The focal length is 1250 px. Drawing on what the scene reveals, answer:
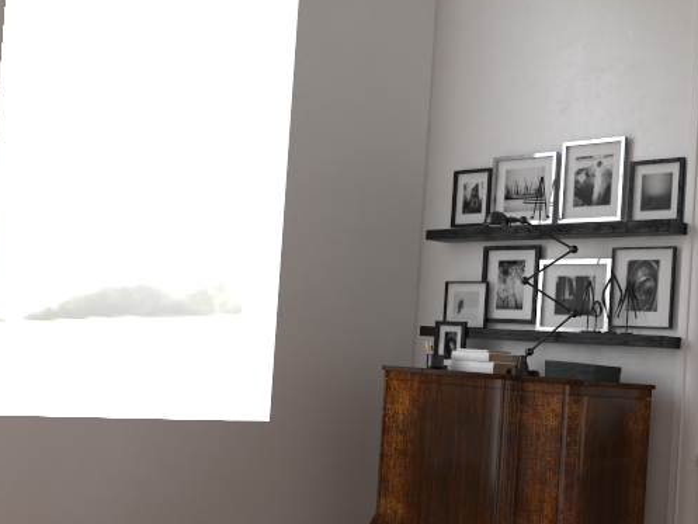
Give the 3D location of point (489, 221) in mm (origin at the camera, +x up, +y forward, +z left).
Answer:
(197, 6139, -683)

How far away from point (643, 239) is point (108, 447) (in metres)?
2.70

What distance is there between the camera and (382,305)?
688cm

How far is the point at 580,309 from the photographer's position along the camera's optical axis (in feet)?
20.3

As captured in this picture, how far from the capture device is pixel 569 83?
643 centimetres

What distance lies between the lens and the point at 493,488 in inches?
221

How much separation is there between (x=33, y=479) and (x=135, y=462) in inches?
21.2

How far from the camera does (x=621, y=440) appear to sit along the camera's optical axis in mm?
5631

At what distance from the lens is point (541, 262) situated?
6399mm

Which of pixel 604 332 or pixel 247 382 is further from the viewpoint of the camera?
pixel 247 382

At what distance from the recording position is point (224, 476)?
6.13 metres

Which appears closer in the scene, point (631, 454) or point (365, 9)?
point (631, 454)

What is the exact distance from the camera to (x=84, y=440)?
5.60 metres

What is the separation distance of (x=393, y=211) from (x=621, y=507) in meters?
2.14

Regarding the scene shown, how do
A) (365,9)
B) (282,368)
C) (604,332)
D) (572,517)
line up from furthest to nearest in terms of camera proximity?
(365,9) → (282,368) → (604,332) → (572,517)

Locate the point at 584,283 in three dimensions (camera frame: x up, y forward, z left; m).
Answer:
(-0.11, 6.19, -1.16)

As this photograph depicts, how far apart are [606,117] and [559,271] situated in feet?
2.60

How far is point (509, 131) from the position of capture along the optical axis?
6.69 m

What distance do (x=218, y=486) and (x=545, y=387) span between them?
5.61ft

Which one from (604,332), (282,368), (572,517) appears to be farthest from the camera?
(282,368)

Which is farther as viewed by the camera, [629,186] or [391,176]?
[391,176]

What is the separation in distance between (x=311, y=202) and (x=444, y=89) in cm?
112

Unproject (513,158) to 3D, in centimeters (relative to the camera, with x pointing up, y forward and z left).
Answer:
(54, 661, -86)
